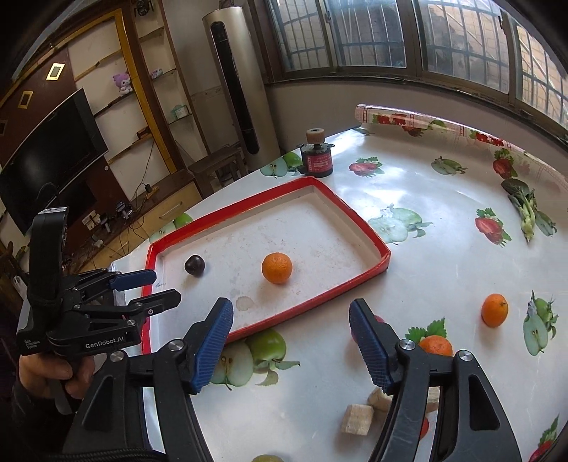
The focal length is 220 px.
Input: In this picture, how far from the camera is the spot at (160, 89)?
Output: The camera is 130.8 cm from the spot at (160, 89).
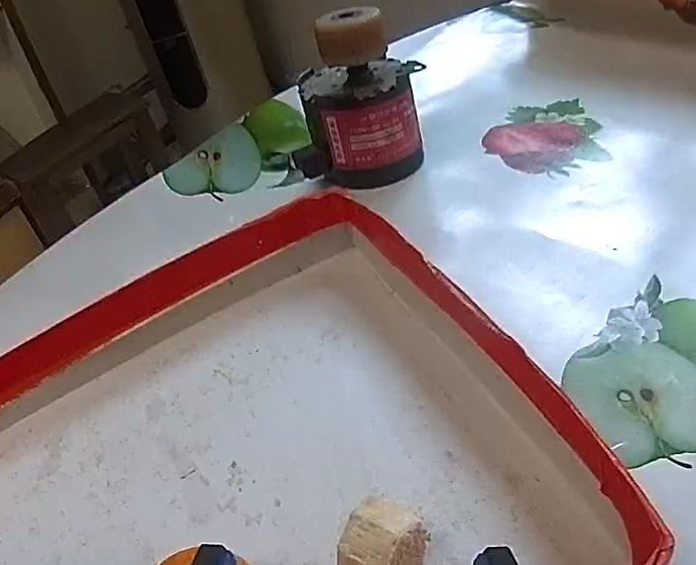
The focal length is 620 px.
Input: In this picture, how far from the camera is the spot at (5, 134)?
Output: The camera is 179.4 cm from the spot at (5, 134).
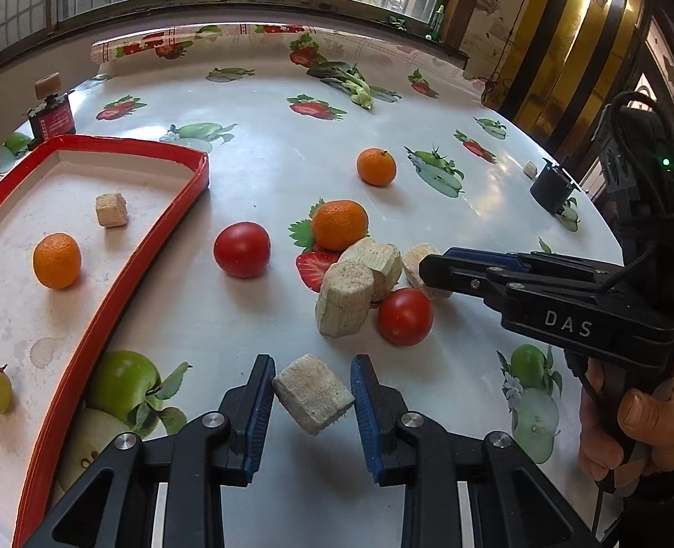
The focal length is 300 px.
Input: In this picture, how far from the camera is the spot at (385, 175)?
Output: The camera is 24.9 cm from the spot at (385, 175).
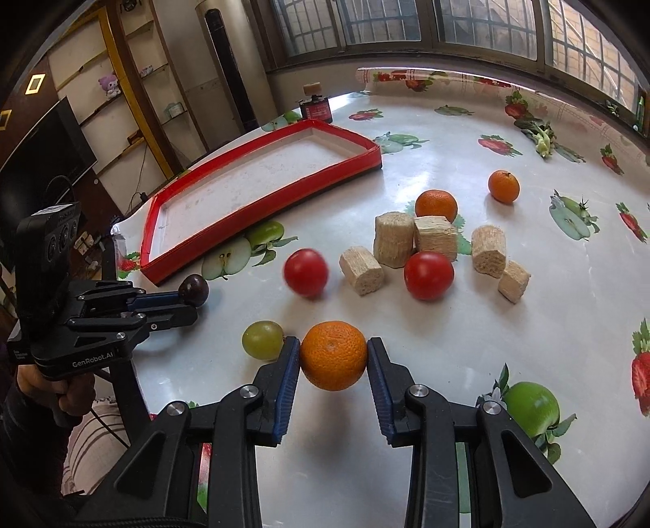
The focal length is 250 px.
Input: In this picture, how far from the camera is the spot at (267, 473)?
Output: The camera is 11.1 cm from the spot at (267, 473).
